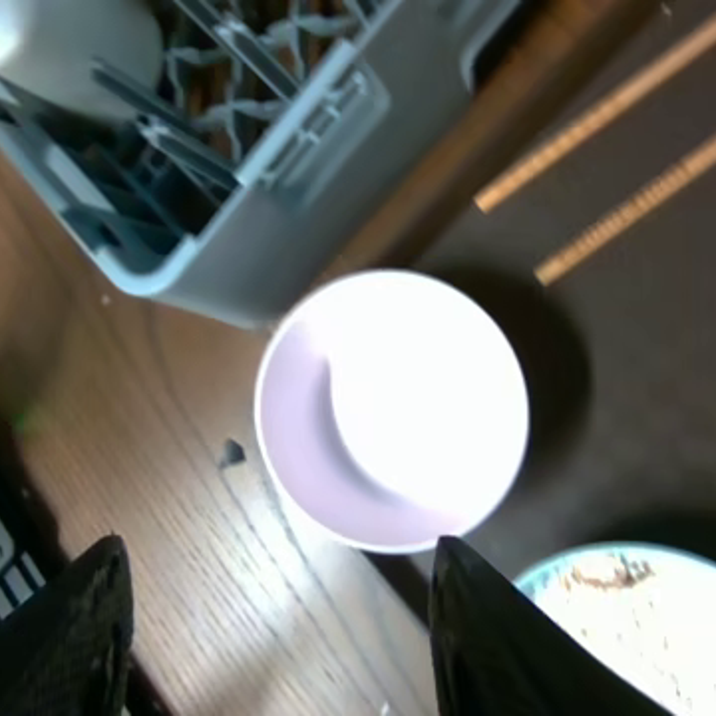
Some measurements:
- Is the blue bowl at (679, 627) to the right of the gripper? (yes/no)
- Yes.
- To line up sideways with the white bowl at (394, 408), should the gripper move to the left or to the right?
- Right.
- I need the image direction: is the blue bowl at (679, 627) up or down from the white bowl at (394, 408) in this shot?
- Down.
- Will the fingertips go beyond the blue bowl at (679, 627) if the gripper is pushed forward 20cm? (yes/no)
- Yes.
